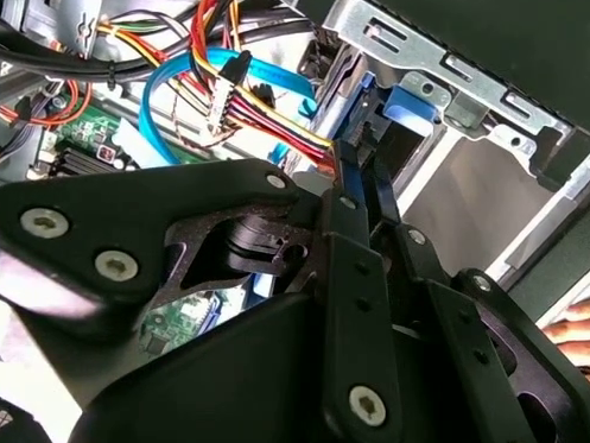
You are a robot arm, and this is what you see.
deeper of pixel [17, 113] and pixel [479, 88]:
Pixel [17, 113].
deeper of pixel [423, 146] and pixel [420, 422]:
Pixel [423, 146].
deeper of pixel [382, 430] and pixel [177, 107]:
Pixel [177, 107].
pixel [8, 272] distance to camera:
2.7in.
